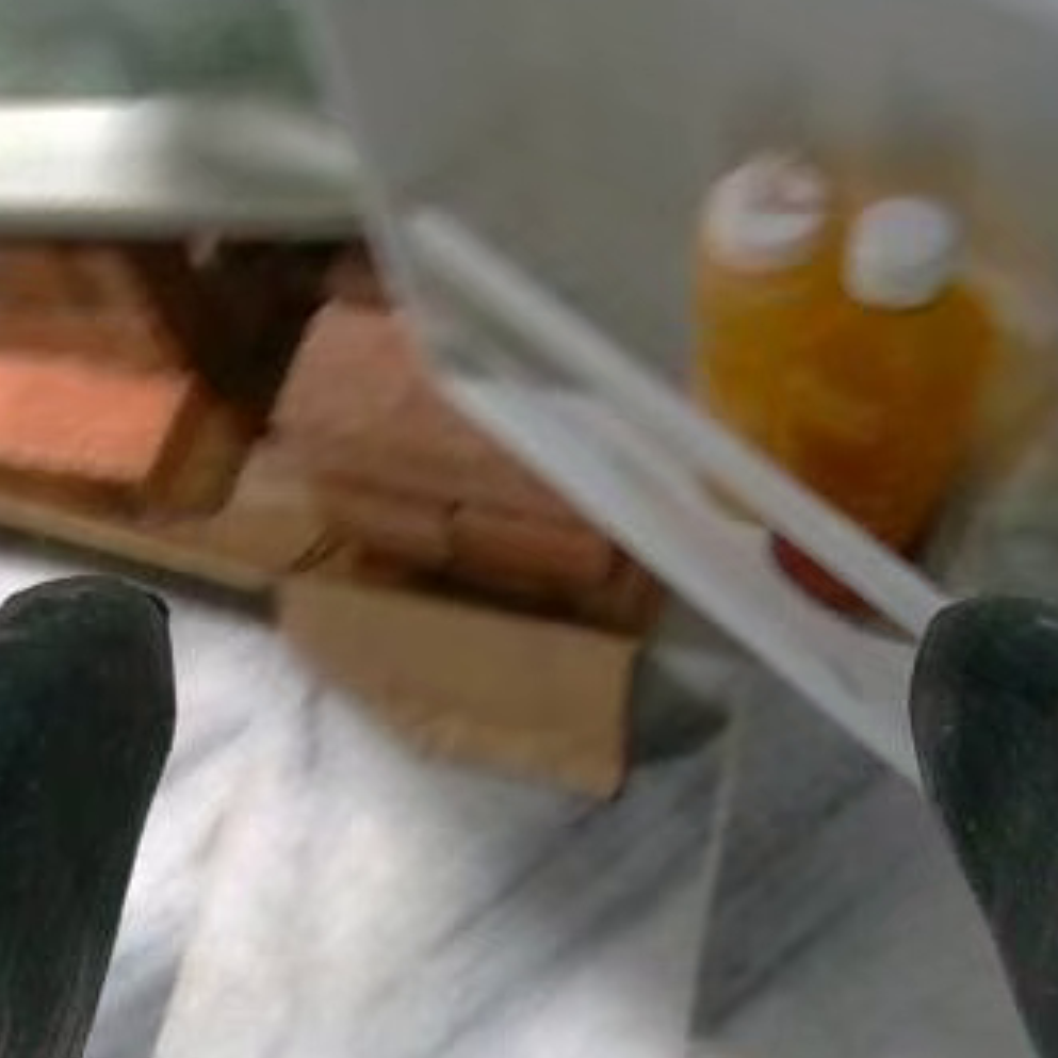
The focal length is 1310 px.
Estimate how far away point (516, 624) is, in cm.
80.6
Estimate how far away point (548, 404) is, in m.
0.58
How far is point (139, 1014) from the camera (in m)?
0.80
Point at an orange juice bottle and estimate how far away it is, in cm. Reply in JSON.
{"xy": [762, 276], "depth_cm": 41.5}
